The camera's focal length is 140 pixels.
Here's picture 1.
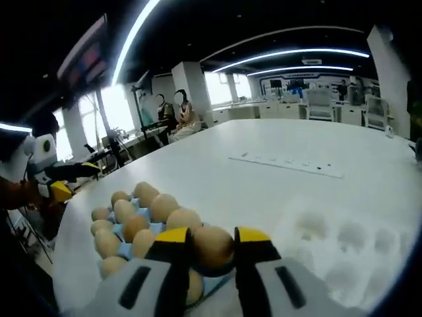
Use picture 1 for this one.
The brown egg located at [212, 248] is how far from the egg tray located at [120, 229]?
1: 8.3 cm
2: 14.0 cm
2
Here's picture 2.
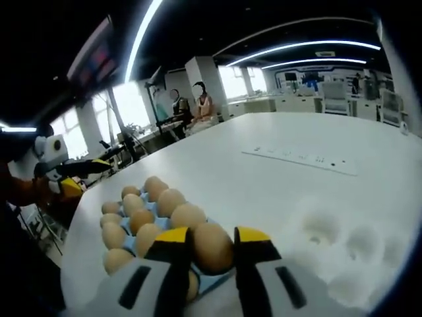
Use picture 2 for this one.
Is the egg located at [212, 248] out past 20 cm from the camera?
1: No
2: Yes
1
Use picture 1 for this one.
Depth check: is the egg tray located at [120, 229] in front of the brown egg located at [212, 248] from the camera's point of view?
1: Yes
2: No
2
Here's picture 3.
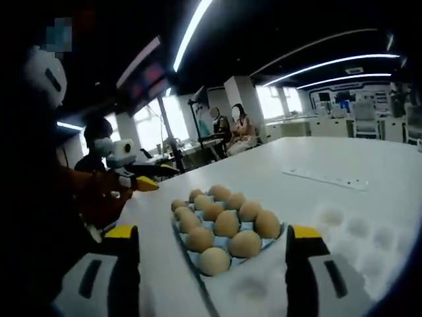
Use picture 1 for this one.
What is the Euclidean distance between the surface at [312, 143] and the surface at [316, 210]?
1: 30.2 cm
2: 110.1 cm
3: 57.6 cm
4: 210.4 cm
1
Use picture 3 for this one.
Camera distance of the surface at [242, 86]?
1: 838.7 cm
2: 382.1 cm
2
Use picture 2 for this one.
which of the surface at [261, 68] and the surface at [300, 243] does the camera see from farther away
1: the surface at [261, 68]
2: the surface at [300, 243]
1
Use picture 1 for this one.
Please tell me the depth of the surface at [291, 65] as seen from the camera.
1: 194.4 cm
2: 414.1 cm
2
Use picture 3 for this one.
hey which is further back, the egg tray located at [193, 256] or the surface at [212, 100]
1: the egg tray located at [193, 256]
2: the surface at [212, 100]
2
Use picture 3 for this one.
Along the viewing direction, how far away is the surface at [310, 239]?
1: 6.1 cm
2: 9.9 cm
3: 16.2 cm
1
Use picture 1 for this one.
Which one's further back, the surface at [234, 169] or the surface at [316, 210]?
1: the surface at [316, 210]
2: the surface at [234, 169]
2
